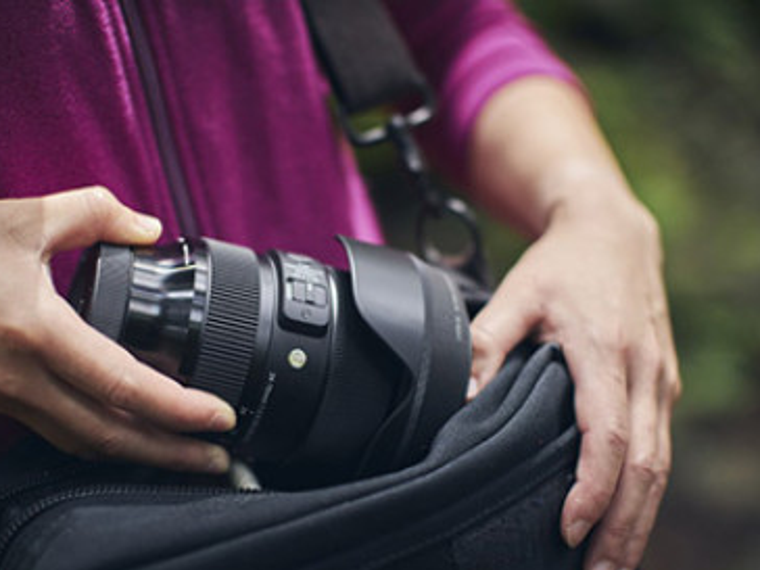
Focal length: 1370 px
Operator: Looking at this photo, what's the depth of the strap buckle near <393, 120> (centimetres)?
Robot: Approximately 69.6 cm.
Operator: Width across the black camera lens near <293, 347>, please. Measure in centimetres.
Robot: Approximately 9.3 cm.
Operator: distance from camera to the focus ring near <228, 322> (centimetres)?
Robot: Approximately 51.0 cm.
